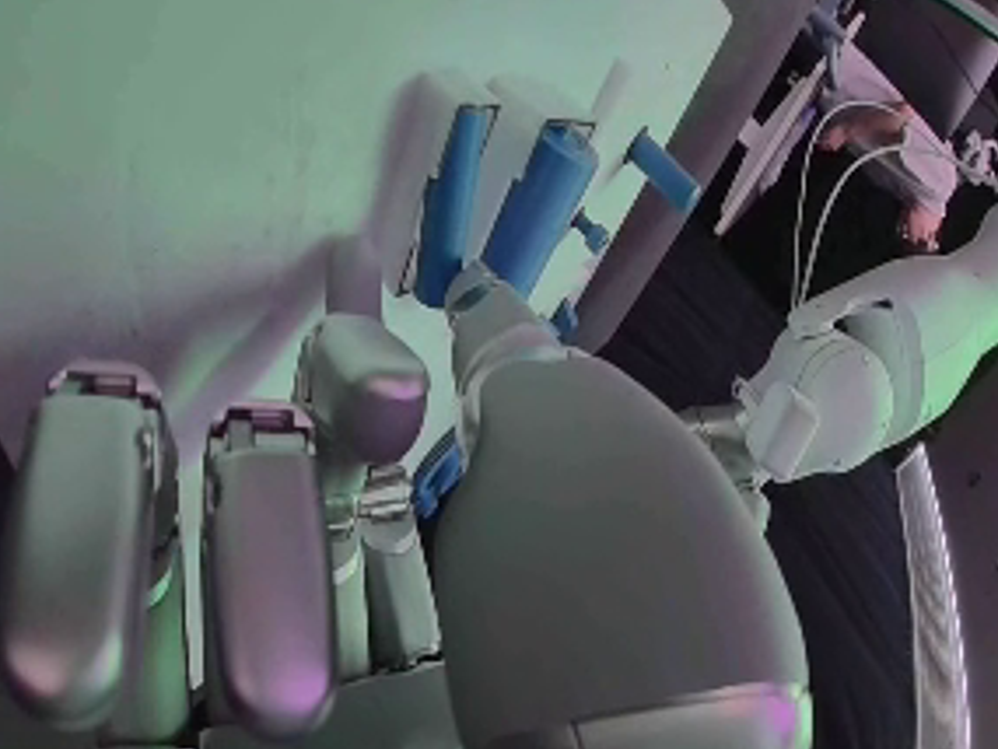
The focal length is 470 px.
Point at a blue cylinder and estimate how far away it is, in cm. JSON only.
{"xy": [558, 169], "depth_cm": 13.2}
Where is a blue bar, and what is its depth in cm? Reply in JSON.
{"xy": [681, 194], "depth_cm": 21.5}
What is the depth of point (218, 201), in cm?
8.7
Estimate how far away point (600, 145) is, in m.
0.199
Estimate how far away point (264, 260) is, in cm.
10.7
